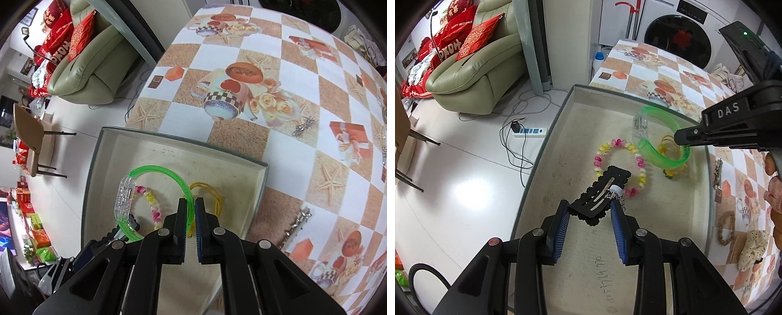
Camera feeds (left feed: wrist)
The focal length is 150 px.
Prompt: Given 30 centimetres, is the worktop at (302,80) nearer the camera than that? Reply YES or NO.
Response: YES

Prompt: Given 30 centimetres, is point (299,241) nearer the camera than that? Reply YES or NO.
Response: YES

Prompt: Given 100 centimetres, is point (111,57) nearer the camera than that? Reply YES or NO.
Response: YES

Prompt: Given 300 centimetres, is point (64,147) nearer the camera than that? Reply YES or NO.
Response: YES

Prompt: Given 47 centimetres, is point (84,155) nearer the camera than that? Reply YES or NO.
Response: NO

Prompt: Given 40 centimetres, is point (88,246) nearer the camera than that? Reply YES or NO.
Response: YES

